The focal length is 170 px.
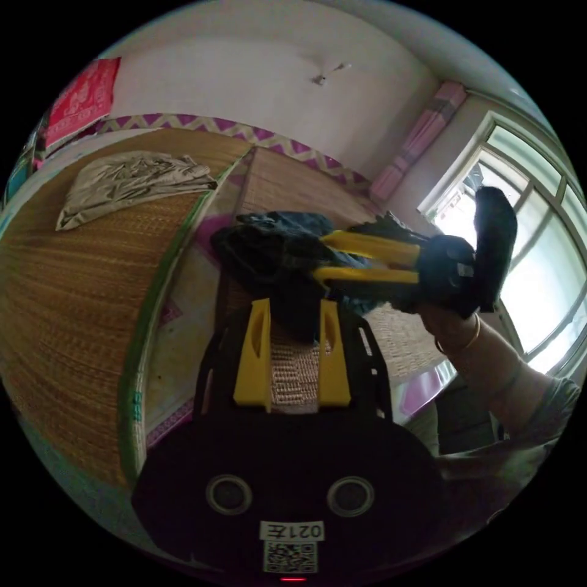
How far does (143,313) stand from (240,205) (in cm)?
40.4

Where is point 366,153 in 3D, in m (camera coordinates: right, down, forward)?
(0.867, -1.800, 1.608)

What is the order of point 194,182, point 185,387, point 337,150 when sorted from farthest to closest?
point 337,150
point 194,182
point 185,387

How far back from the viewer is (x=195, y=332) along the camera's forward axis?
22.8 cm

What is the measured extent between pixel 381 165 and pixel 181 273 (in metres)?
2.61

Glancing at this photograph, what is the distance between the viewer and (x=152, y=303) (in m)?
0.20

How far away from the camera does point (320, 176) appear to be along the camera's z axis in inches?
55.09

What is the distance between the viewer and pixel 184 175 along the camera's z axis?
0.35m

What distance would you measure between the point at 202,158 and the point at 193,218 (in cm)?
56.2

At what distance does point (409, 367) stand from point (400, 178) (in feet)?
7.30

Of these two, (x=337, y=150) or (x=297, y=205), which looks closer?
(x=297, y=205)

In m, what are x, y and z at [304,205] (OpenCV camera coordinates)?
(0.030, -0.393, 0.677)

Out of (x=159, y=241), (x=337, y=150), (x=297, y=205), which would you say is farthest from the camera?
(x=337, y=150)

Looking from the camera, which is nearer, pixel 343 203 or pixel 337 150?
pixel 343 203

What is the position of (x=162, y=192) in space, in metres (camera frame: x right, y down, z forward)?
(-0.335, -0.262, 0.303)

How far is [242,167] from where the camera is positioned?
71.5 centimetres

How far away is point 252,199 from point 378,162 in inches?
87.27

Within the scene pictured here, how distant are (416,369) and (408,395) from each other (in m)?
0.10

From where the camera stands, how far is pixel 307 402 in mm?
231

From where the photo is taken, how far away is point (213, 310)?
10.26 inches

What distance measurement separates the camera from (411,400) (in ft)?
1.04

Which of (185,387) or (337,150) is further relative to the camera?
(337,150)

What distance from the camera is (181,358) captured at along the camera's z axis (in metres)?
0.20
